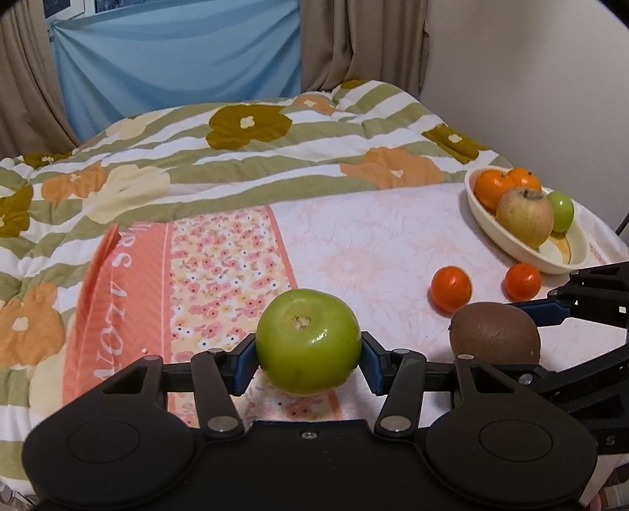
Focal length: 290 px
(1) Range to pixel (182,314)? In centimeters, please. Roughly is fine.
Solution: 22cm.
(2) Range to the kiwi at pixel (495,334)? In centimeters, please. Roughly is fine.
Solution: 14cm.
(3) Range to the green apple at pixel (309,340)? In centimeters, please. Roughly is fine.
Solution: 12cm.
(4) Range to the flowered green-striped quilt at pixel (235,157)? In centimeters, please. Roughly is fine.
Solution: 71cm.
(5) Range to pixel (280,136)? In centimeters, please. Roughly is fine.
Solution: 76cm.
